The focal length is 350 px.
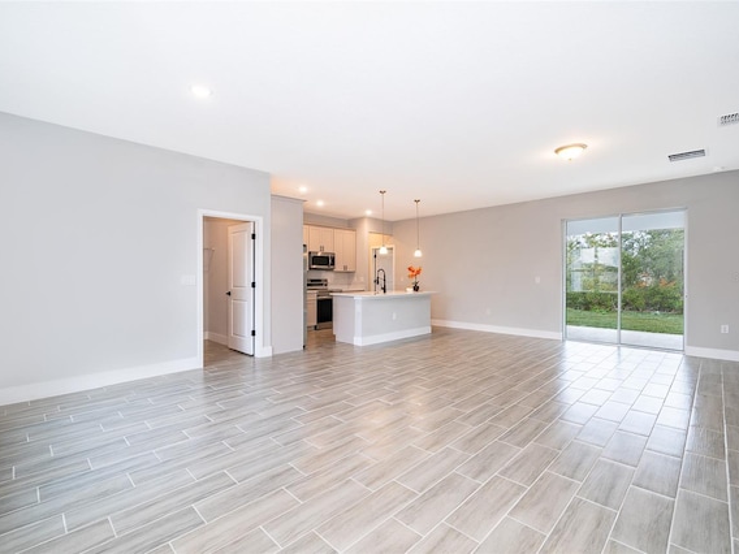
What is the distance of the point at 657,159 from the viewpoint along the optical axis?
190 inches

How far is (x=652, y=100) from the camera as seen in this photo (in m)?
3.18

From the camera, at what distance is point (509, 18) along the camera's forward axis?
85.1 inches

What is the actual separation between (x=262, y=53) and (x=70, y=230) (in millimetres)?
2987

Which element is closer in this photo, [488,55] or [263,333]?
[488,55]

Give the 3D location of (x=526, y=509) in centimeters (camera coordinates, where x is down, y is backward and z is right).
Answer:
(129, -194, 87)

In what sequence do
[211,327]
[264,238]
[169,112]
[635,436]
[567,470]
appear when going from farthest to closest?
1. [211,327]
2. [264,238]
3. [169,112]
4. [635,436]
5. [567,470]

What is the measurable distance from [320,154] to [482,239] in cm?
495

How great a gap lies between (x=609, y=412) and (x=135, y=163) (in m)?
5.78

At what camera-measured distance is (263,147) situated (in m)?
4.28

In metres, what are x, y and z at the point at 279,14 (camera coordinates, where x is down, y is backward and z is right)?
(-1.60, -2.12, -0.55)

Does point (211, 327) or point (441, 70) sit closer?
point (441, 70)

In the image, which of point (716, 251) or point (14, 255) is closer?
point (14, 255)

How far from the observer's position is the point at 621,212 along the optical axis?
20.9 feet

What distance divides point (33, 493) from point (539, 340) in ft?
24.0

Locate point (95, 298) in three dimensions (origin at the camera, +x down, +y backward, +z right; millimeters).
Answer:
(243, -3882, -3102)

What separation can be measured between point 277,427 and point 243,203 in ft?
11.2

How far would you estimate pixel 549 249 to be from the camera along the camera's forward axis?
7182mm

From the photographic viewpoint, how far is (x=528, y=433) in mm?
2866

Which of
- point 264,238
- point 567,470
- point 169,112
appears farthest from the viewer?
point 264,238

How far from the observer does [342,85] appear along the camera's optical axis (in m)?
2.89

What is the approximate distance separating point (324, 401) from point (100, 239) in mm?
3126

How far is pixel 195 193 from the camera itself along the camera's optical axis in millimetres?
4635
